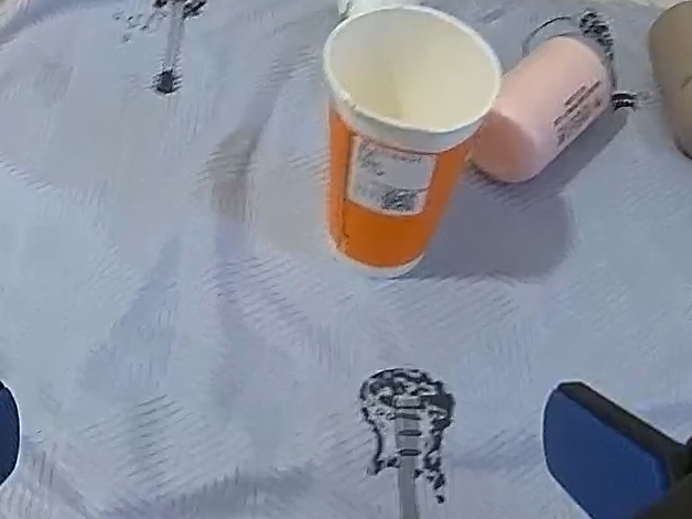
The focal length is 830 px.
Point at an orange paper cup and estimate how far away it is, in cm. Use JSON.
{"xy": [412, 82], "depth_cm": 39.9}
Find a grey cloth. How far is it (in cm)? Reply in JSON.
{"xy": [259, 430], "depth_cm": 39.3}
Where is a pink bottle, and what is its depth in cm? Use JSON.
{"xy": [559, 86], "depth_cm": 48.4}
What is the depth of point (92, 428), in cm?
38.6
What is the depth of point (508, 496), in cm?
37.8
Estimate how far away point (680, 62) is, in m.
0.516
